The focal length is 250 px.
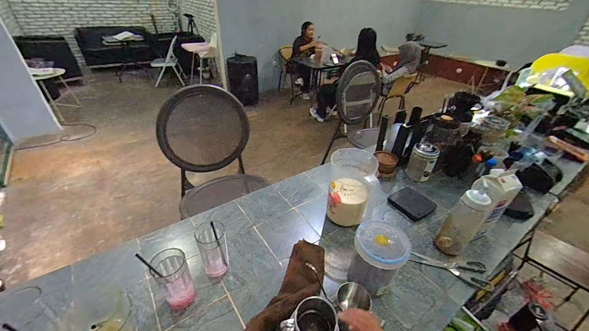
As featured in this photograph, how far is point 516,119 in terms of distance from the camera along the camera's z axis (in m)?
1.27

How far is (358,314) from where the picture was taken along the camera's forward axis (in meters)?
0.37

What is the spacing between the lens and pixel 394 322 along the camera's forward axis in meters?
0.57

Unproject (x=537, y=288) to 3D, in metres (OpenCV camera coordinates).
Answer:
(1.190, 0.602, 1.234)

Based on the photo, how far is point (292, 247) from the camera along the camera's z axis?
72.7cm

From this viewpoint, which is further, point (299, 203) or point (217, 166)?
point (217, 166)

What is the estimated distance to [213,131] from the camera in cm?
124.5

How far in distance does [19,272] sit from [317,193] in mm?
2294

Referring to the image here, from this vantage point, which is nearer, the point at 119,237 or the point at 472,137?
the point at 472,137

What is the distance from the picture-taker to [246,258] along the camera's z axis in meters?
0.69

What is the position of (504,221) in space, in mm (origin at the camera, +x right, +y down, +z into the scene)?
(674, 181, 808)

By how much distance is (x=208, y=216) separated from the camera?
2.674ft

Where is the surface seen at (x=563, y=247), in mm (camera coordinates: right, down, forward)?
(1560, 477, 1459)

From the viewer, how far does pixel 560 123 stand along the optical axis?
141.6cm

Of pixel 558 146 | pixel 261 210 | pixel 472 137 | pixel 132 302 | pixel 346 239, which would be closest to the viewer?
pixel 132 302

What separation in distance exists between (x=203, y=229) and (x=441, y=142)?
0.99 meters

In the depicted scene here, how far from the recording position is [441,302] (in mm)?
619

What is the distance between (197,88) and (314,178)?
0.69 metres

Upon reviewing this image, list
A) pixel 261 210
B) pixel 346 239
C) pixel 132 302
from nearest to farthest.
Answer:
pixel 132 302, pixel 346 239, pixel 261 210

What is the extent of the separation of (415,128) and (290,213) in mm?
673

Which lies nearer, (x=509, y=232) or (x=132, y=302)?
(x=132, y=302)

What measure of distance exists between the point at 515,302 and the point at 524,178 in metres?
0.62

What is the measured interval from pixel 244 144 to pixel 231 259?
0.75 meters
